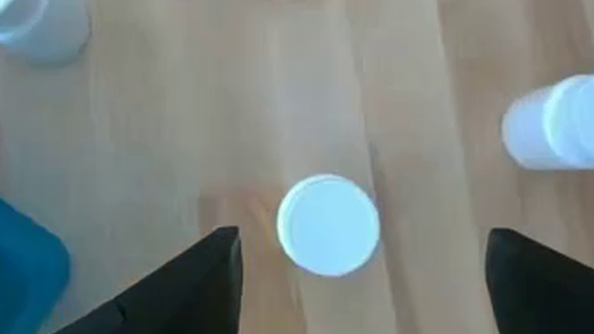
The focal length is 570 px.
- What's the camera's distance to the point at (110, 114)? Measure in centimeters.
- About 27.6 centimeters.
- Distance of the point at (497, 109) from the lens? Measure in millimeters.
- About 281 millimeters.
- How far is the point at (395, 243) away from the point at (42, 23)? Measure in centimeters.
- About 18.6 centimeters.
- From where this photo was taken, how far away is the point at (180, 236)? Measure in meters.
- About 0.276 meters.
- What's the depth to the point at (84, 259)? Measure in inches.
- About 10.8 inches.
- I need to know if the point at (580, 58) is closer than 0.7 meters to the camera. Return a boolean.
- True
